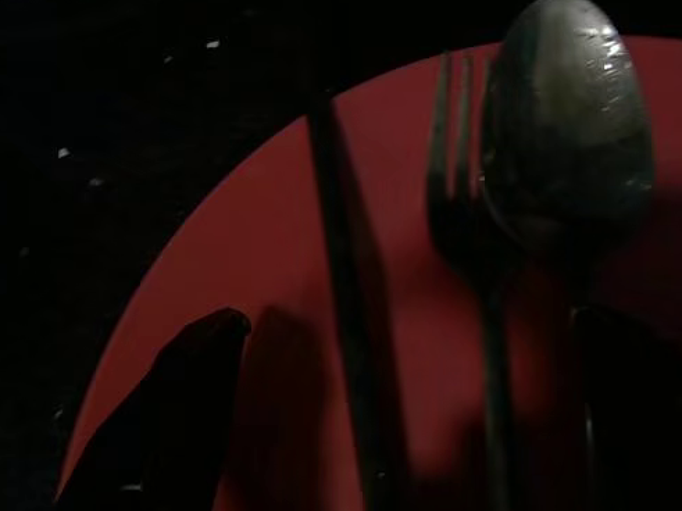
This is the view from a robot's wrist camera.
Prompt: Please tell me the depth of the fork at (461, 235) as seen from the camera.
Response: 10.6 centimeters

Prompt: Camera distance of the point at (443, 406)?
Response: 10.6 centimeters

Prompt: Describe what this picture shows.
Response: A dimly lit view shows a fork, a spoon and a thin dark stick-like object on a round red surface, with dark gripper fingers reaching in from the bottom.

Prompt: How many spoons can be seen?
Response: There is one spoon.

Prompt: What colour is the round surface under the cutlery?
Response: It is red.

